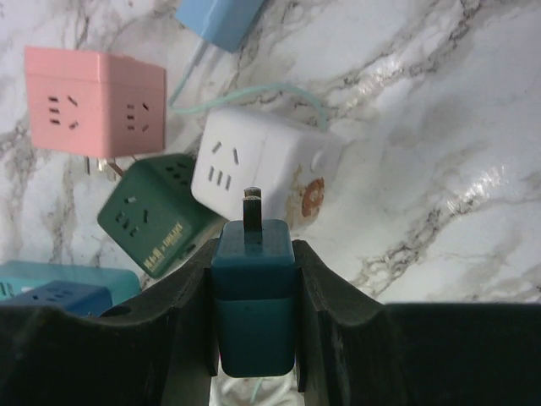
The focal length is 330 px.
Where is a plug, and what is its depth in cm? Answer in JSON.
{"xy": [252, 266], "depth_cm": 10.0}
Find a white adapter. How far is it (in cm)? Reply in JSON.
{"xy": [267, 151], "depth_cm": 15.9}
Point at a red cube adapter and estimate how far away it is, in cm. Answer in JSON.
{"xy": [96, 103], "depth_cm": 18.5}
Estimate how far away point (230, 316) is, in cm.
10.4
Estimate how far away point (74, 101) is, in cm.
18.8
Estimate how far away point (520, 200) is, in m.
0.19
